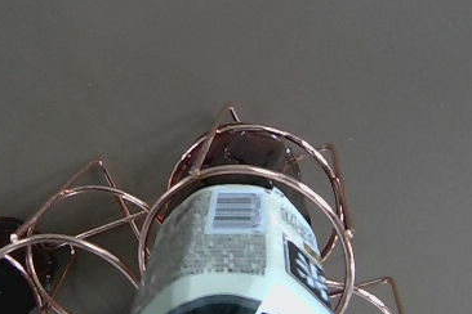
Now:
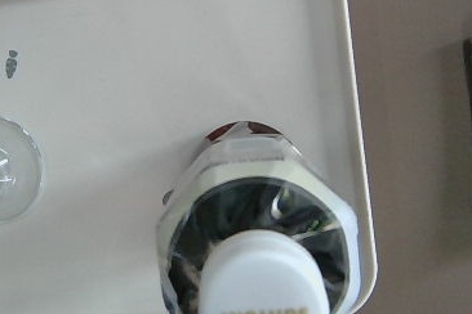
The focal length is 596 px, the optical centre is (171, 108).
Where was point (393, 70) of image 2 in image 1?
out of view
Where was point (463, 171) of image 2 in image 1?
out of view
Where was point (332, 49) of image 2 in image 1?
out of view
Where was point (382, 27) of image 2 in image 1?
out of view
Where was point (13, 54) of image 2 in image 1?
out of view
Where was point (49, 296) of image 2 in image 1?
out of view
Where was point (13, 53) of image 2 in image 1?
out of view
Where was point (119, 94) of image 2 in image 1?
out of view
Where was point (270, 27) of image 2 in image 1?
out of view
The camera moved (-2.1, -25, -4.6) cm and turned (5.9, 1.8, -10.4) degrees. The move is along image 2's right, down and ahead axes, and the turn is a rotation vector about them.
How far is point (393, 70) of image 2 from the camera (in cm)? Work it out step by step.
Same point in image 1: out of view, so can't triangulate
Depth by eye ~ 33.0 cm
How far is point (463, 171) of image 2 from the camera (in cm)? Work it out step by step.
Same point in image 1: out of view, so can't triangulate
Depth by eye ~ 33.4 cm
